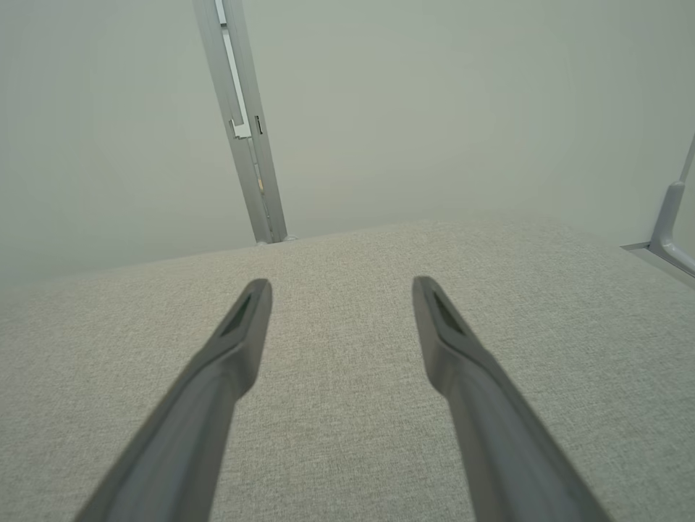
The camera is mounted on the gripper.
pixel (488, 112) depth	74.3 centimetres
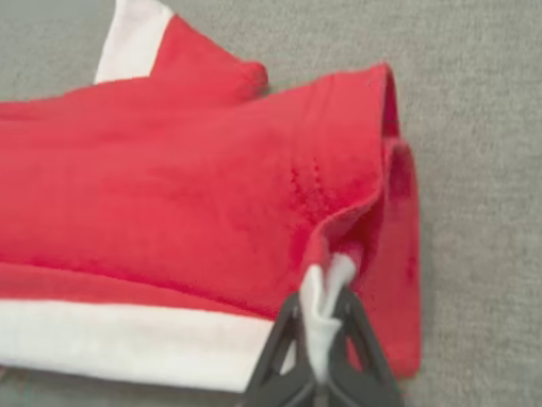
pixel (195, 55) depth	20.6 centimetres
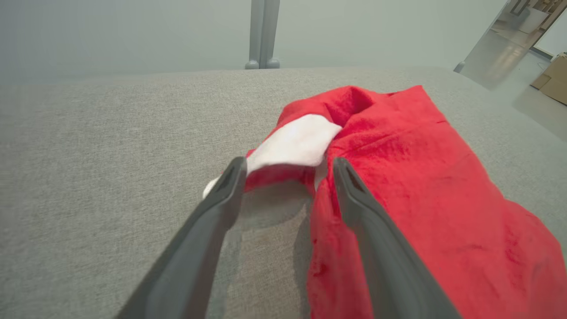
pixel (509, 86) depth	166.5 centimetres
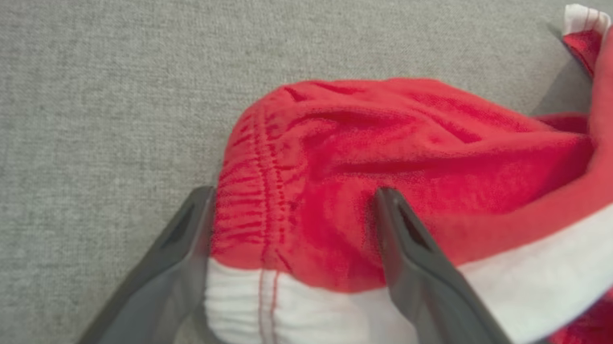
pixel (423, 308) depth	7.6 centimetres
